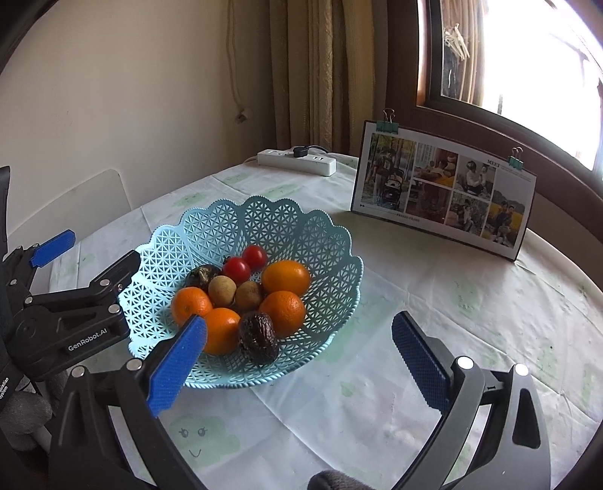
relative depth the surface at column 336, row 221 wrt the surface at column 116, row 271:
204 millimeters
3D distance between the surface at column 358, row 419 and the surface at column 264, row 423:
67 millimeters
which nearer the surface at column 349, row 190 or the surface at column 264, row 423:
the surface at column 264, row 423
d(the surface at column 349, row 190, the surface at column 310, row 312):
280 millimeters
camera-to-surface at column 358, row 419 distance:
128 millimeters
